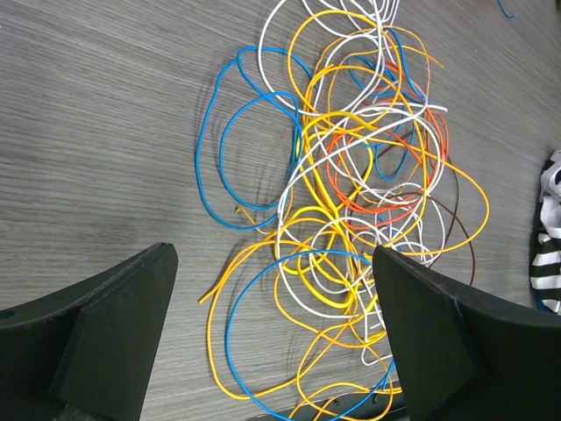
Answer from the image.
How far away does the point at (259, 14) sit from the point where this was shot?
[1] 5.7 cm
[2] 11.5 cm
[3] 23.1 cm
3
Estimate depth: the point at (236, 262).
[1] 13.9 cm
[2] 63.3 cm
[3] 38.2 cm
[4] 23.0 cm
4
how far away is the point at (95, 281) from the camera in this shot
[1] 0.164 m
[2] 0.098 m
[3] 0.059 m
2
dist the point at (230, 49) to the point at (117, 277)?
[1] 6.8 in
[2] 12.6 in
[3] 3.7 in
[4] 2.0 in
1
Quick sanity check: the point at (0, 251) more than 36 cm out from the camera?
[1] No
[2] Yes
1
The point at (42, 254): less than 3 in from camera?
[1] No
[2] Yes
1
